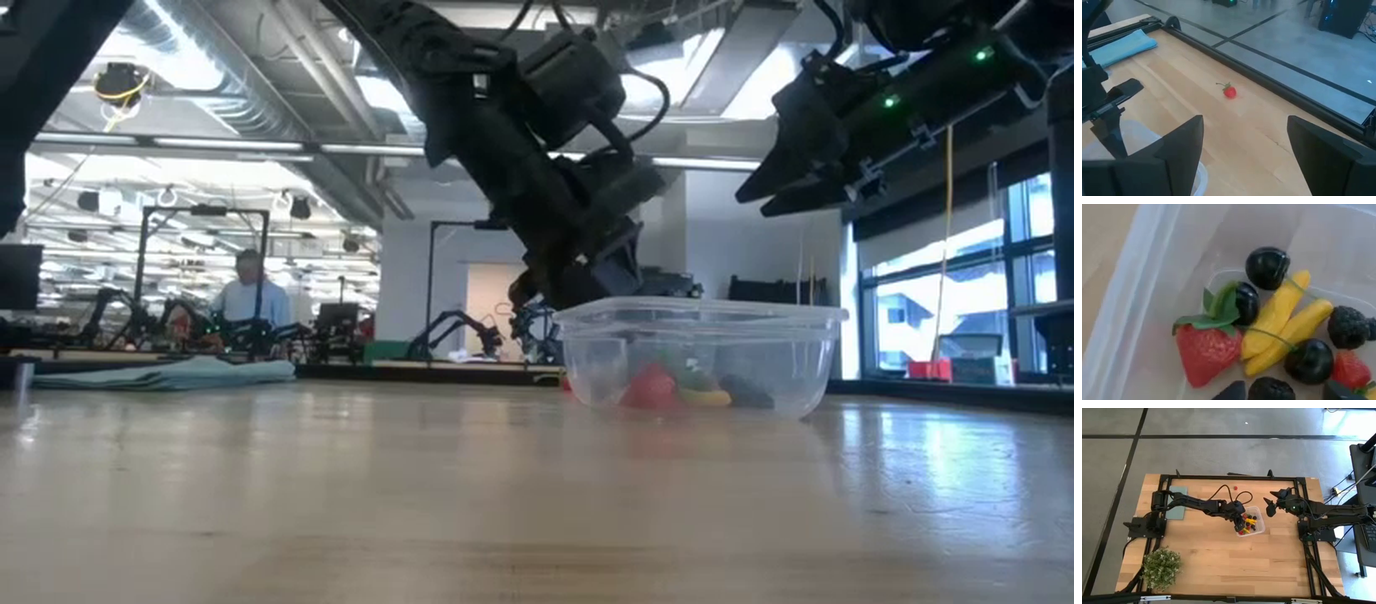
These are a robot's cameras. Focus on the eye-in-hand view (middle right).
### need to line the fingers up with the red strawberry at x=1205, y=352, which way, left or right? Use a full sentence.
The red strawberry at x=1205, y=352 lies to the gripper's left.

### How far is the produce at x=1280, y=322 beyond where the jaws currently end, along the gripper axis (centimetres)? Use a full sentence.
For the fingertips to be even with the produce at x=1280, y=322, the arm must advance 4.7 cm.

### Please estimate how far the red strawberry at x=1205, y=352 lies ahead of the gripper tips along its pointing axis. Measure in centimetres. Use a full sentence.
The approach-axis offset between the TCP and the red strawberry at x=1205, y=352 is 2.3 cm.

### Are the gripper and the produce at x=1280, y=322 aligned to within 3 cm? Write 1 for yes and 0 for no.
1

